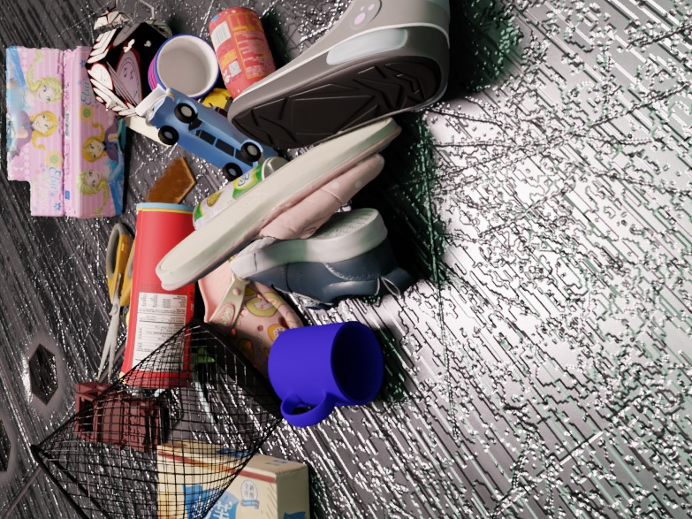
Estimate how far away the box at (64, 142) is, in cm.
108.1
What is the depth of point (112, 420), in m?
1.058
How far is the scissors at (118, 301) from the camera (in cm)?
107.7
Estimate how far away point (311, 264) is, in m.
0.773
